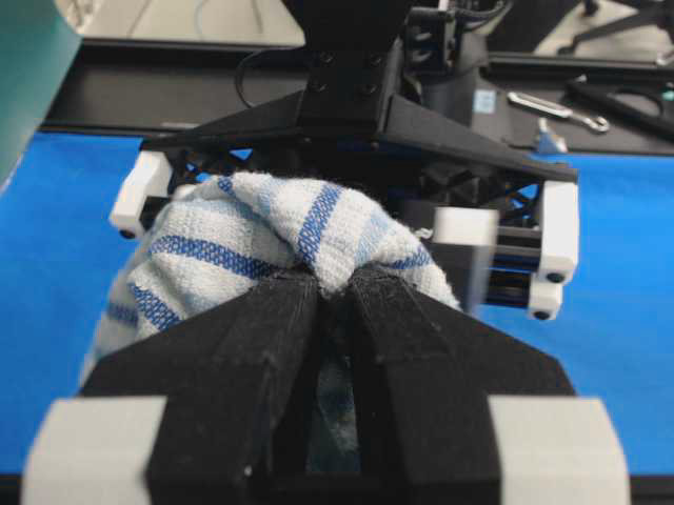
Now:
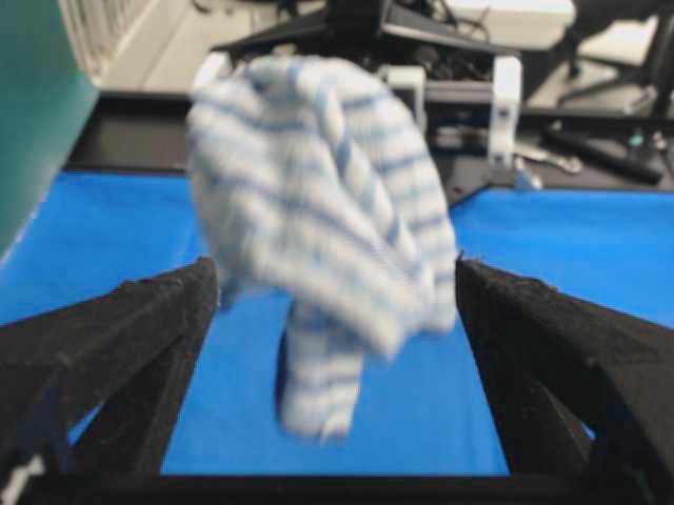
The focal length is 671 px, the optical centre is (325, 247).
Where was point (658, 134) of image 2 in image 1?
out of view
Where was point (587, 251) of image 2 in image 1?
[616, 225]
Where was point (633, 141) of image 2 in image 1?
[665, 96]
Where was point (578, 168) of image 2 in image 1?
[605, 127]
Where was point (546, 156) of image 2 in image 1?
[570, 113]
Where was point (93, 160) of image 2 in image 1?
[75, 118]
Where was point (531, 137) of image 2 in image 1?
[554, 92]
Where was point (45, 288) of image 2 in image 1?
[22, 267]
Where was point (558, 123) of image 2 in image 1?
[584, 76]
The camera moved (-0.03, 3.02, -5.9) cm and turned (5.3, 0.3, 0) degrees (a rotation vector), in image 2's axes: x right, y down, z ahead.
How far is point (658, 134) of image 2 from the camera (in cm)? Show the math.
Match in image 1: out of view, so can't triangulate
Depth ≈ 83.3 cm
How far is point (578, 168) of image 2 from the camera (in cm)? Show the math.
Match in image 1: (605, 127)
Lens distortion: small
Corrected for the turn = (605, 127) rotated by (-5.3, -0.3, 0) degrees = (598, 190)
Parallax in y = 190 - 168 = 22 px
Pixels from centre = 190 - 247 = -57 px
Depth = (focal length * move down - pixels from centre * move ahead) / parallax = (671 * 3.02 - (-57) * (-5.9)) / 22 = (2026.42 - 336.3) / 22 = 1690.12 / 22 = 76.8 cm
